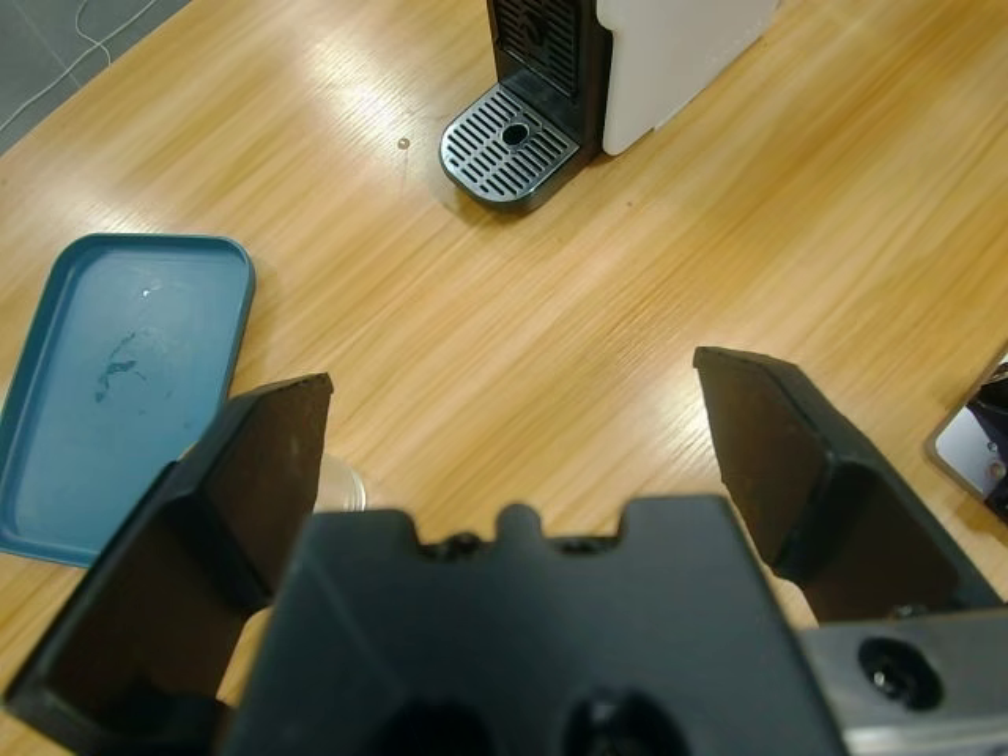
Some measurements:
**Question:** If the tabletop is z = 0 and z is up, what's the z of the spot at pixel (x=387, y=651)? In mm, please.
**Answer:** 249mm

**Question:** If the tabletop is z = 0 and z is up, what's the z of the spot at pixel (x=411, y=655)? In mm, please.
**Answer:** 250mm

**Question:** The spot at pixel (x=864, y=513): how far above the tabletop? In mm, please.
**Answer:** 218mm

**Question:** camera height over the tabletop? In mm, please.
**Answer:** 297mm

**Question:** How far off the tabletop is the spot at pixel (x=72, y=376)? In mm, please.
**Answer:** 0mm

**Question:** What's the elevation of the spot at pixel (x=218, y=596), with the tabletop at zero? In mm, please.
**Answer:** 216mm

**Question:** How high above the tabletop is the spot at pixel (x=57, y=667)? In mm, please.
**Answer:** 246mm

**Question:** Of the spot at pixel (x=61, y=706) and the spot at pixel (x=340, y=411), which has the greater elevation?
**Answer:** the spot at pixel (x=61, y=706)

